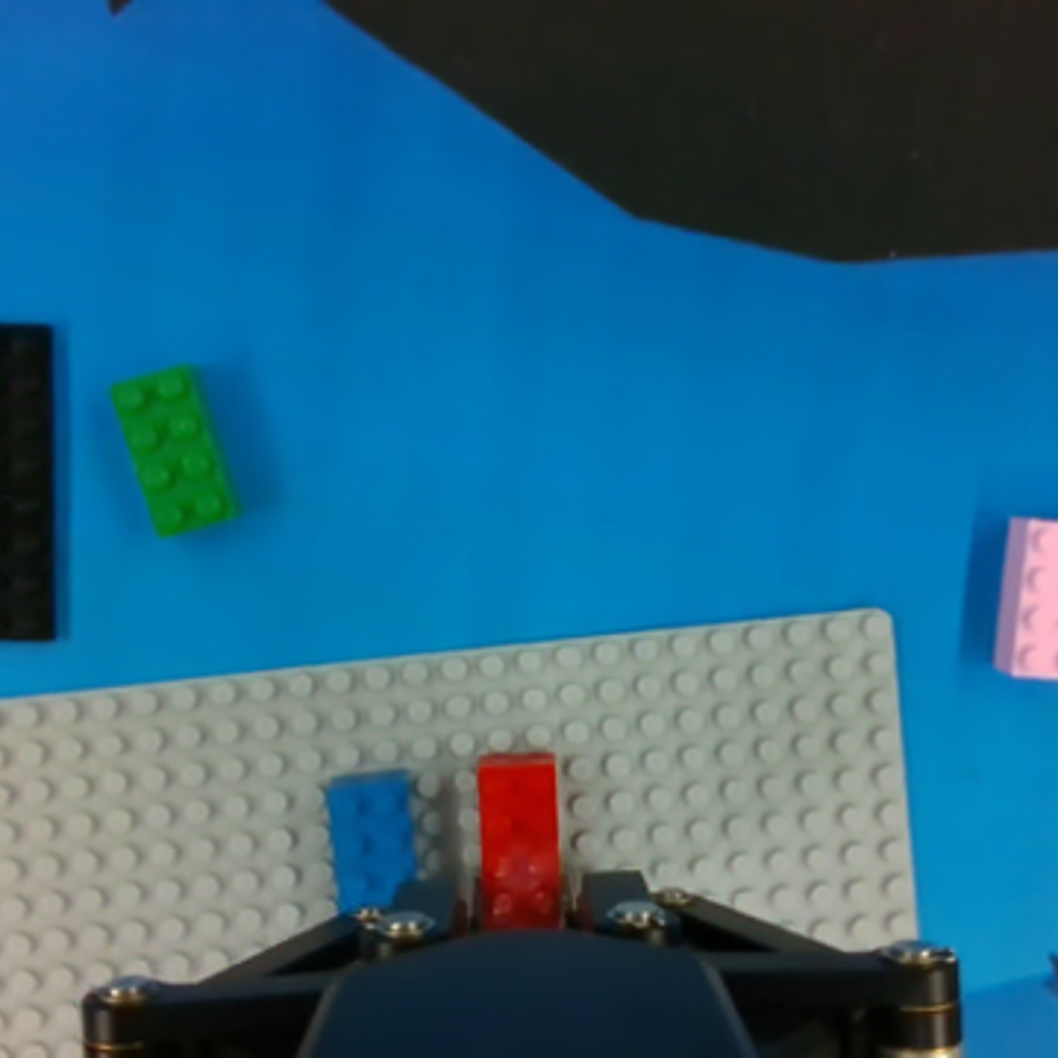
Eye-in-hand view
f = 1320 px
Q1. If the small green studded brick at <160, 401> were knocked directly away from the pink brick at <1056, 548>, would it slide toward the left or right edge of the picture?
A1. Left

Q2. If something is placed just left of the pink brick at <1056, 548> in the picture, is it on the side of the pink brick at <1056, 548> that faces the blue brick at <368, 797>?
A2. Yes

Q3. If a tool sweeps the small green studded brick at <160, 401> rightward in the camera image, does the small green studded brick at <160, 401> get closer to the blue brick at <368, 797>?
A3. Yes

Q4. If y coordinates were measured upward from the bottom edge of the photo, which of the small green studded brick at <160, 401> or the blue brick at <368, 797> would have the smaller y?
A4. The blue brick

